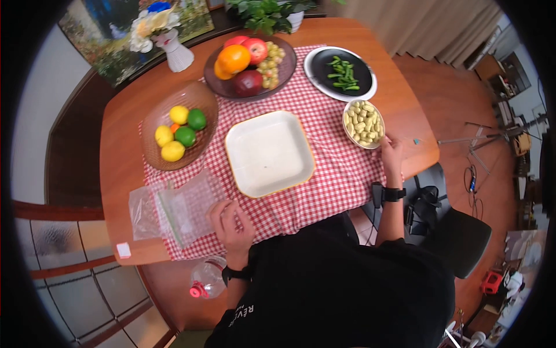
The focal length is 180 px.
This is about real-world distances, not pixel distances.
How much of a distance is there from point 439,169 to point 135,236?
1492 millimetres

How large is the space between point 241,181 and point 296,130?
7.62 inches

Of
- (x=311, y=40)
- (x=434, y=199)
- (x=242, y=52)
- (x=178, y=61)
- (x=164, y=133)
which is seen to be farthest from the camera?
(x=434, y=199)

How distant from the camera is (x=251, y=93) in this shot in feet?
1.30

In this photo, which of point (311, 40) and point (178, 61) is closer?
point (178, 61)

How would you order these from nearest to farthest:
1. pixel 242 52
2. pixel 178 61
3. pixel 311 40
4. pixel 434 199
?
1. pixel 242 52
2. pixel 178 61
3. pixel 311 40
4. pixel 434 199

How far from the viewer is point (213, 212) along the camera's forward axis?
12.47 inches

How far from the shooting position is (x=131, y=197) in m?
0.43

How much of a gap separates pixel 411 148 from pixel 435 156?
14.4cm

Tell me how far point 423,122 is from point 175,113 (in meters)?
0.88

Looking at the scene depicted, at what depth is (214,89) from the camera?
0.40m

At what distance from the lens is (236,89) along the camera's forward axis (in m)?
0.39

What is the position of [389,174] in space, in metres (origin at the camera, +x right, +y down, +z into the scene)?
(0.276, 0.003, 0.409)

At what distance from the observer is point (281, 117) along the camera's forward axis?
1.511ft

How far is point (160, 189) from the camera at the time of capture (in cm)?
45.1

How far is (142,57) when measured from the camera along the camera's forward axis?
1.598 feet

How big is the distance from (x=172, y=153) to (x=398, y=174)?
0.59 m

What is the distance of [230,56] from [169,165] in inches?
13.76

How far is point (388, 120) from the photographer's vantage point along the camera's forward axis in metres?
0.51

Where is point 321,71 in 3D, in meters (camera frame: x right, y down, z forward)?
(0.119, -0.329, 0.495)

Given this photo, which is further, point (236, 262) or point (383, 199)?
point (383, 199)

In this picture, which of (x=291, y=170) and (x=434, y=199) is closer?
(x=291, y=170)

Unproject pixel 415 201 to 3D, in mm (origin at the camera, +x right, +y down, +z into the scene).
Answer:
(717, 154, 771)
